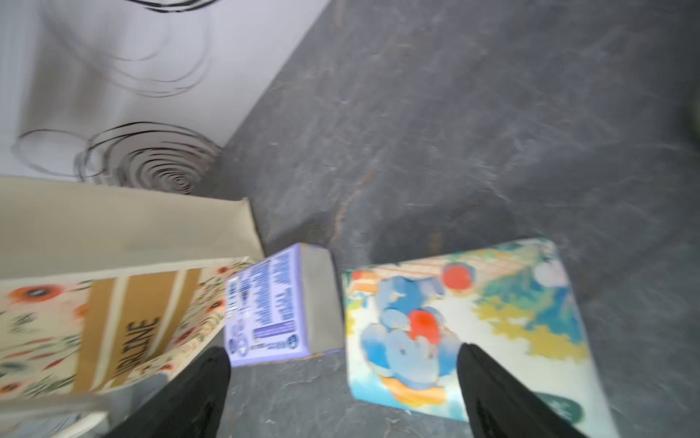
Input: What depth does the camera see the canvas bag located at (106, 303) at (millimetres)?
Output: 249 millimetres
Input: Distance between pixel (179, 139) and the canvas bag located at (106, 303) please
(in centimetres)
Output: 36 centimetres
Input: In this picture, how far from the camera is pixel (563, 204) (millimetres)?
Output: 165 millimetres
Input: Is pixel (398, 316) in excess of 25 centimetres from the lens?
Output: no
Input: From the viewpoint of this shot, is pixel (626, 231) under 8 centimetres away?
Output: no
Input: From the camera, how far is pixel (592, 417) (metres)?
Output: 0.11 metres
